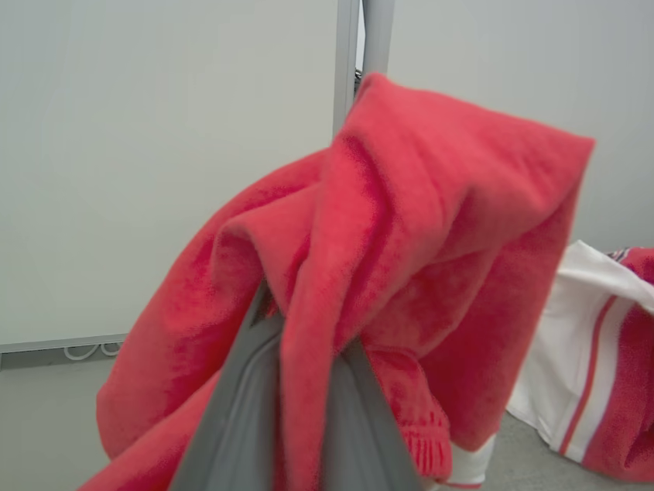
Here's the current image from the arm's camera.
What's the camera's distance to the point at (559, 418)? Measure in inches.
8.9in.

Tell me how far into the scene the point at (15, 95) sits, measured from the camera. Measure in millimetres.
474mm.

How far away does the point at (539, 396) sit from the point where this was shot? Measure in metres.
0.240m.

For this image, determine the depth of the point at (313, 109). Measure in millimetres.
574mm.

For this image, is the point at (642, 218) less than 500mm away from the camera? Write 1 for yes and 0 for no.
0

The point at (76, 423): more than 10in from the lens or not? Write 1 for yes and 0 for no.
1

